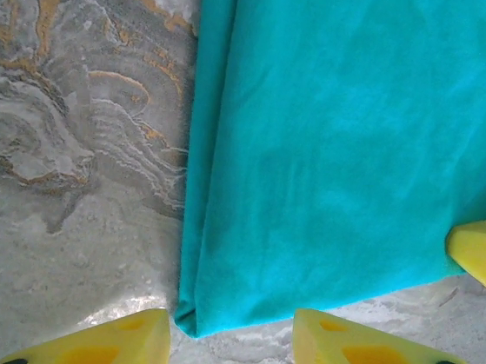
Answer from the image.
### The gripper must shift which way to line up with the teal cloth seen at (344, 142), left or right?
right

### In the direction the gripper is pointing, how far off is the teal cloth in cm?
Still 6.1 centimeters.

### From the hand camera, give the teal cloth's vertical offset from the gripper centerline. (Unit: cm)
A correction of 3.4 centimeters up.

